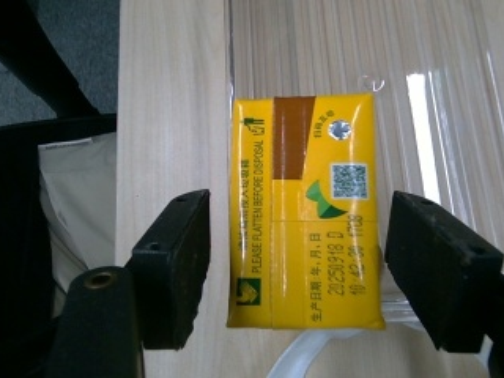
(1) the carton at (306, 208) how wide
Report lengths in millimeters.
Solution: Something like 38 millimeters.
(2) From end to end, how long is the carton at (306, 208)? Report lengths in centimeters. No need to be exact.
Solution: Around 6 centimeters long.
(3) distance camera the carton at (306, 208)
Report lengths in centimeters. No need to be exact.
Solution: The camera is 9 centimeters from the carton at (306, 208).
